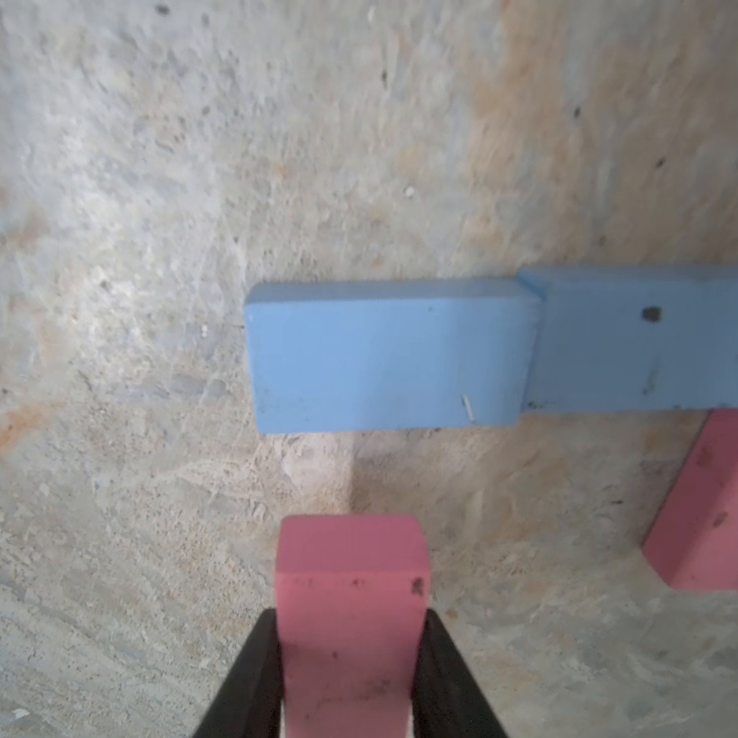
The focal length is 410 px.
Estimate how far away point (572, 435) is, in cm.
11.9
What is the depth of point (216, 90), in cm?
7.9
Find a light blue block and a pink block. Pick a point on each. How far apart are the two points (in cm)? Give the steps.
Light blue block: at (367, 355), depth ≈ 8.8 cm
Pink block: at (350, 562), depth ≈ 7.7 cm
Offset in the image plane ≈ 3.7 cm
Depth offset = 8.8 - 7.7 = 1.1 cm
Distance = √(offset in the image plane² + depth offset²) = √(3.7² + 1.1²) = 3.9 cm
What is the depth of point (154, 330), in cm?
9.8
